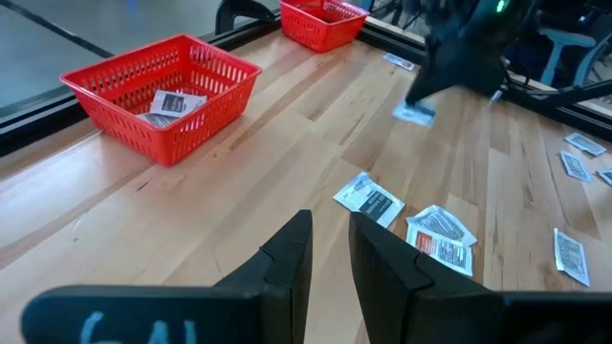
the white packet at (361, 196) side relative to gripper (left/right): right
TCP approach offset of the white packet at (361, 196): 19 cm
